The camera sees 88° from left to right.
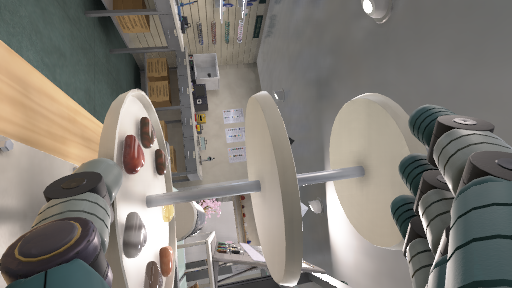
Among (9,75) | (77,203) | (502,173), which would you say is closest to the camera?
(502,173)

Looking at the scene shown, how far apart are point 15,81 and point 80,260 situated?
1.015ft

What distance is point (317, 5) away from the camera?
2.257m

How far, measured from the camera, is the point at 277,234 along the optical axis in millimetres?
282

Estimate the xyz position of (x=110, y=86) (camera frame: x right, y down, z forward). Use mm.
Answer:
(-1711, -676, 3145)

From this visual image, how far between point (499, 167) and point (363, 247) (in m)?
2.139

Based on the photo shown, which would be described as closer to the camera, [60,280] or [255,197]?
[60,280]

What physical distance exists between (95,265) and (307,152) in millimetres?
2859

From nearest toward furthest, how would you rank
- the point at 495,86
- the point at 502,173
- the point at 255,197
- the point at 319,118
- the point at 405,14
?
the point at 502,173 < the point at 255,197 < the point at 495,86 < the point at 405,14 < the point at 319,118

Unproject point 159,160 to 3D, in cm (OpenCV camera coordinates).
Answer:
(-14.4, 2.5, 39.9)

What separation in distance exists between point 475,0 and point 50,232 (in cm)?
136.5

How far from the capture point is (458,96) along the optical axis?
109.0 cm

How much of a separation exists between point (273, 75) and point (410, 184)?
3.917m

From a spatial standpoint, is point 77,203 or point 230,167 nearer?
point 77,203

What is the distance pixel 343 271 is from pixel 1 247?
100.46 inches

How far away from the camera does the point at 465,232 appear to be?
3.04 inches

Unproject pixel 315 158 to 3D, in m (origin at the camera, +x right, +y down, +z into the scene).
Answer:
(0.601, 0.146, 2.700)

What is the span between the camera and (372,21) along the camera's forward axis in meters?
1.571

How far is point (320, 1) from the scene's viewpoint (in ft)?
7.200

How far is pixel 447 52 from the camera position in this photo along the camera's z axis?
1.116 m

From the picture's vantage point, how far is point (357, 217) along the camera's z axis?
41.2 centimetres

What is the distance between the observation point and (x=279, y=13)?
10.892ft

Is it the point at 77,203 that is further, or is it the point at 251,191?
the point at 251,191
